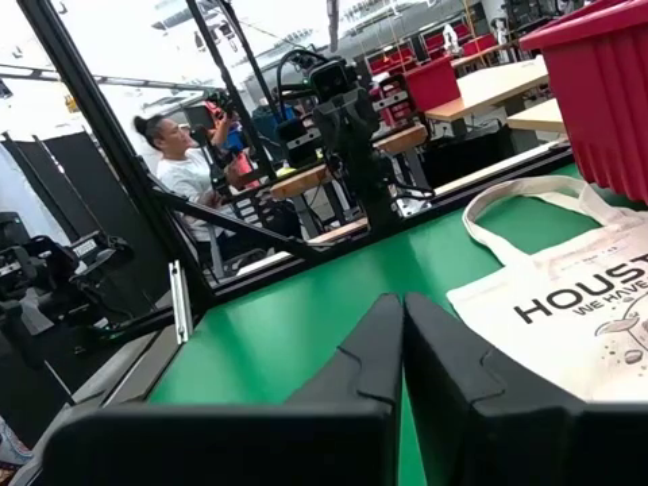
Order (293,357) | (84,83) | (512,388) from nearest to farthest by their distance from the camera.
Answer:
(512,388)
(293,357)
(84,83)

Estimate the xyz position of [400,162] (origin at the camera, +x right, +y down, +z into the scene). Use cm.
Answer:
(13.8, -14.4, 77.4)

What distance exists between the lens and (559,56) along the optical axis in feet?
1.532

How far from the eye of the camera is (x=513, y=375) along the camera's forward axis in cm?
6.2

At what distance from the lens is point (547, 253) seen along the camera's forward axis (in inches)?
18.11

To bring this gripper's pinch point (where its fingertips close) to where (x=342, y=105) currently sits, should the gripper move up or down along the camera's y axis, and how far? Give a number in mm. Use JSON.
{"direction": "up", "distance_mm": 198}

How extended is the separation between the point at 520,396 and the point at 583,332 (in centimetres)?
32.8

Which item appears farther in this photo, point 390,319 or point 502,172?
point 502,172

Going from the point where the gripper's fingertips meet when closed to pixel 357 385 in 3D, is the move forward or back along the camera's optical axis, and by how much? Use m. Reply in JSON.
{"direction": "back", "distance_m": 0.046}

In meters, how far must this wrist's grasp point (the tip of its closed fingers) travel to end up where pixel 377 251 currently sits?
0.632

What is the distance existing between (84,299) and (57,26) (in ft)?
1.574

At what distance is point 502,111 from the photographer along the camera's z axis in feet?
4.889

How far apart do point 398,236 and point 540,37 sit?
1.229ft

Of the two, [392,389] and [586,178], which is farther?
[586,178]

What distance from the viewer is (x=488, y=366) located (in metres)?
0.066

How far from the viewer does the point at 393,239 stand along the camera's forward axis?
0.760 meters

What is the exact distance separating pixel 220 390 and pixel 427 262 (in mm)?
315

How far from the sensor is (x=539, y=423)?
1.60 inches

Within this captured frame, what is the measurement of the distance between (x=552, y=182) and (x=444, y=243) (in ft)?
0.607

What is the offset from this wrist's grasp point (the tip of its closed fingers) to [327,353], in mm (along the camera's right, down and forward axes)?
(-14, 107, 389)

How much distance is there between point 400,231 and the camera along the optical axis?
77.5 cm

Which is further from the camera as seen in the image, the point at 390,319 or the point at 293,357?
the point at 293,357

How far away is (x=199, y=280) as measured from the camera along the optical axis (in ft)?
2.673

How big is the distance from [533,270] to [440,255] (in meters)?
0.169

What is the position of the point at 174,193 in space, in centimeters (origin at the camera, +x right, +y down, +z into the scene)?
(-25.6, -8.5, 77.5)

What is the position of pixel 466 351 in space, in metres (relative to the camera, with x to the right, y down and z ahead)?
(0.024, 0.018, 0.071)

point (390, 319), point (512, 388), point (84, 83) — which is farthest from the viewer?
point (84, 83)
